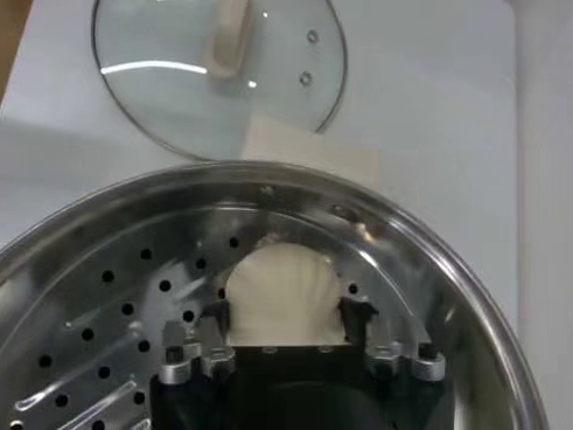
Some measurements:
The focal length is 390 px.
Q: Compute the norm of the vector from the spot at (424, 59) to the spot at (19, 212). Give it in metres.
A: 0.498
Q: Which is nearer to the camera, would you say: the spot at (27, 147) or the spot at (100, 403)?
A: spot at (100, 403)
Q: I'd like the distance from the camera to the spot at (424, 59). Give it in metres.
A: 0.505
